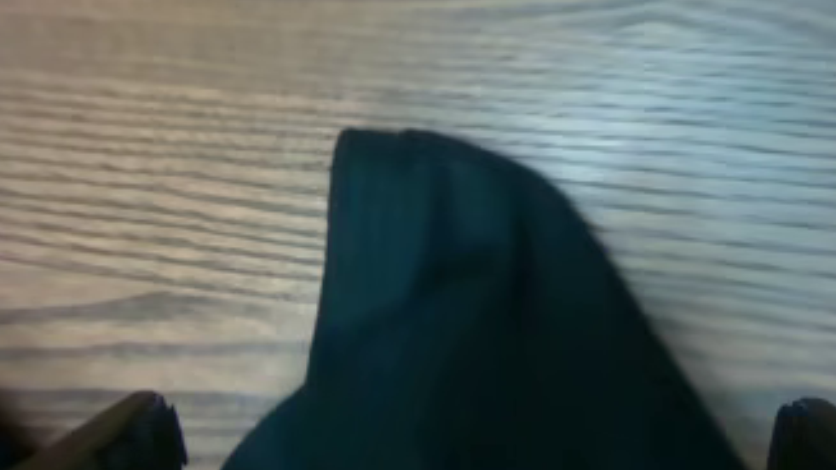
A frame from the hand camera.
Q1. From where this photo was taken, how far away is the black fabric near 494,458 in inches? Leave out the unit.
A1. 7.7

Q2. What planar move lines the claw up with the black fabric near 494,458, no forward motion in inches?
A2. right by 0.2; down by 3.1

